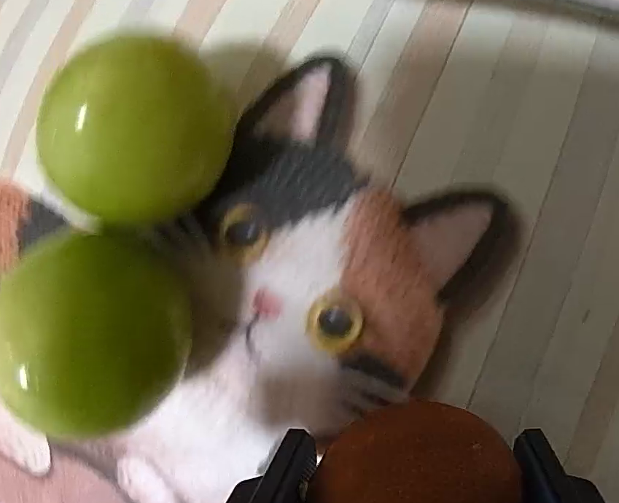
(1) Is point <445, 493> or point <367, 95> the nearer one?
Solution: point <445, 493>
(2) What distance is there between point <402, 466> and point <504, 162>? A rough figure will do.
Solution: 4 in
(3) From this vantage point, how far off is point <187, 88>? A rough figure will do.
Solution: 4 in
